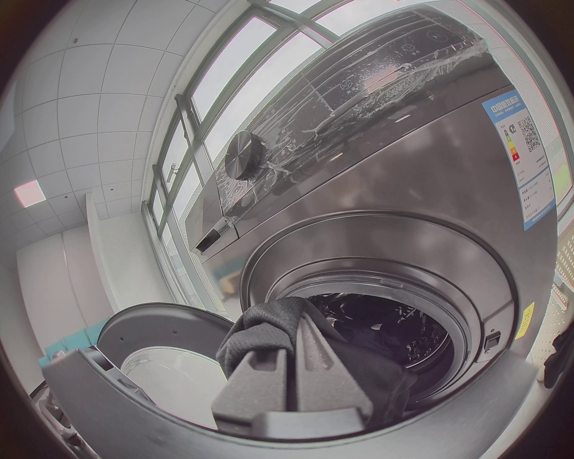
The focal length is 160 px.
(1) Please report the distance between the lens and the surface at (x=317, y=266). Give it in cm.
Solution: The depth is 18.0 cm.
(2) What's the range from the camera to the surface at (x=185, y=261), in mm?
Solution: 2193 mm, roughly.
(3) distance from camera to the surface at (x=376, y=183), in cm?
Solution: About 11.4 cm.
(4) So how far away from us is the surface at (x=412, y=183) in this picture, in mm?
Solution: Roughly 99 mm from the viewpoint.
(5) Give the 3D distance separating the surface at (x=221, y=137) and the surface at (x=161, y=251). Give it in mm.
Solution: It comes to 2742 mm.
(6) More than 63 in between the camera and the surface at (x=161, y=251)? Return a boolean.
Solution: true
